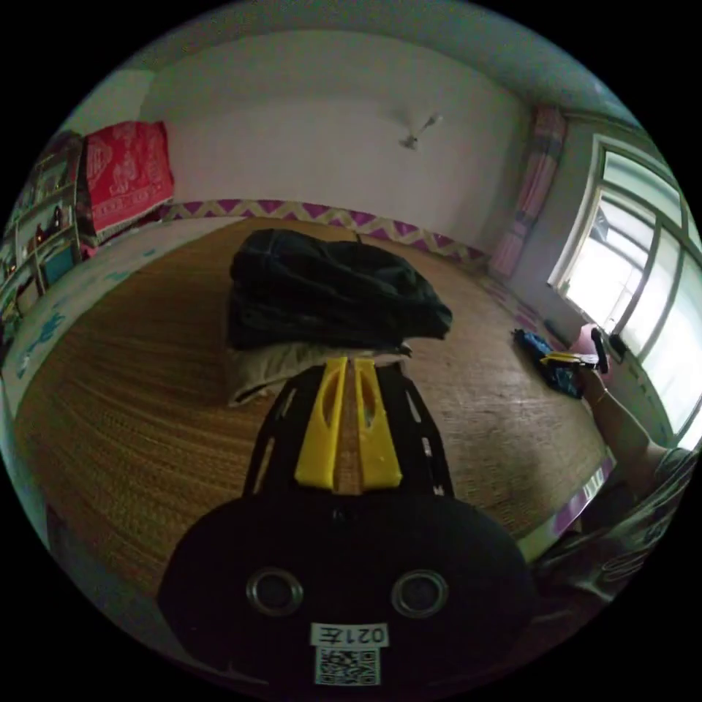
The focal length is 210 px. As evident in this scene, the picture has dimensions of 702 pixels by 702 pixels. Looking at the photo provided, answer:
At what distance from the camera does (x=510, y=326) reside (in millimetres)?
978

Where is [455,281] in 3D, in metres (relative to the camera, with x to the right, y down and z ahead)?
(0.687, -0.514, 1.278)

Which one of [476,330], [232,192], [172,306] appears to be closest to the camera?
[172,306]

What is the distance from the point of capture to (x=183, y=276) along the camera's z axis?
58.2cm

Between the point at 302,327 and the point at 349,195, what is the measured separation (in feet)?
5.94

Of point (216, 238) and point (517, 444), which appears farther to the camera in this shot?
point (216, 238)

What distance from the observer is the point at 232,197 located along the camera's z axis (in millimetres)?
1375

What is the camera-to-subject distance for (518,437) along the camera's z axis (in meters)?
0.43

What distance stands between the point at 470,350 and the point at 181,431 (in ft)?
2.71

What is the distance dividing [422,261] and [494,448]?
1427 mm

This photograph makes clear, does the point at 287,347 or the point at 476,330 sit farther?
the point at 476,330

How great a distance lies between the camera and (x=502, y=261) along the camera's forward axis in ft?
5.55

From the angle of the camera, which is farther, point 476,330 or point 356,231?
point 356,231

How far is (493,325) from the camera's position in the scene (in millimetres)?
918

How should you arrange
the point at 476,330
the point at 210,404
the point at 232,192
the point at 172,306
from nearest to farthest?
the point at 210,404, the point at 172,306, the point at 476,330, the point at 232,192

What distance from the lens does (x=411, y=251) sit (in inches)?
62.98

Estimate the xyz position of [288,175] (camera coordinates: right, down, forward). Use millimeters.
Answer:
(-588, -1584, 1334)

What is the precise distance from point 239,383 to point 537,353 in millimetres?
1117

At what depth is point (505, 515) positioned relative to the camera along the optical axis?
275 mm

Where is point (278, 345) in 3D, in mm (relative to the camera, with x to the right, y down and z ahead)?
(-145, -20, 370)

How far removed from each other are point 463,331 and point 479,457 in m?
0.53

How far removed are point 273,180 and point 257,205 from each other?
0.28 metres

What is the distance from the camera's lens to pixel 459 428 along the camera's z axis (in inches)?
16.64
